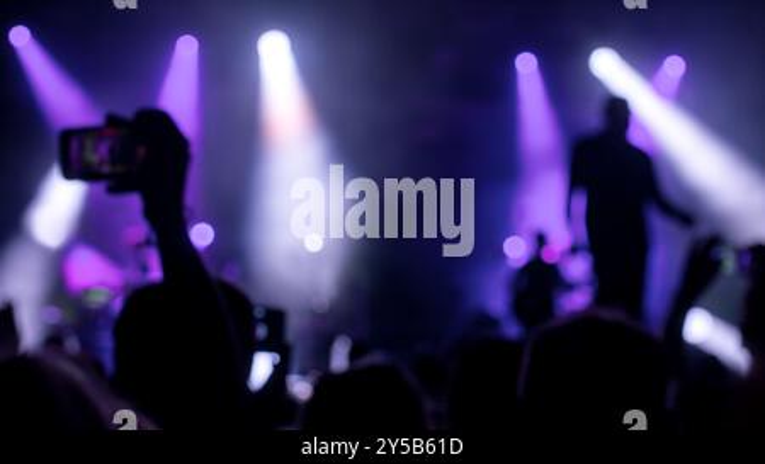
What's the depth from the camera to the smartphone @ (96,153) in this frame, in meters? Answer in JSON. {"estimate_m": 1.96}
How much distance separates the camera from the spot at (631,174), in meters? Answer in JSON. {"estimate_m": 2.22}
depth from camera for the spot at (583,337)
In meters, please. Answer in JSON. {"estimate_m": 1.76}
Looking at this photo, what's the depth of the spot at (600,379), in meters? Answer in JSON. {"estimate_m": 1.77}
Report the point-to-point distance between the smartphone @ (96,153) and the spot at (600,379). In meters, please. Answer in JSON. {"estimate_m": 0.85}
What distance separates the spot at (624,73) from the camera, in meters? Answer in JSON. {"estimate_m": 2.36}
